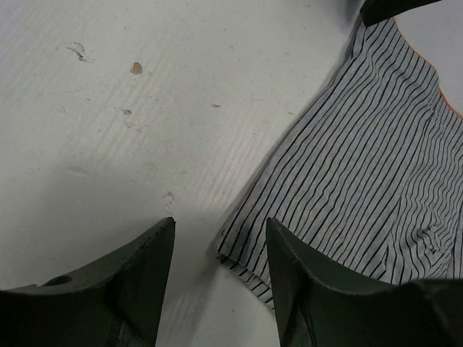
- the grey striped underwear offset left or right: right by 11 centimeters
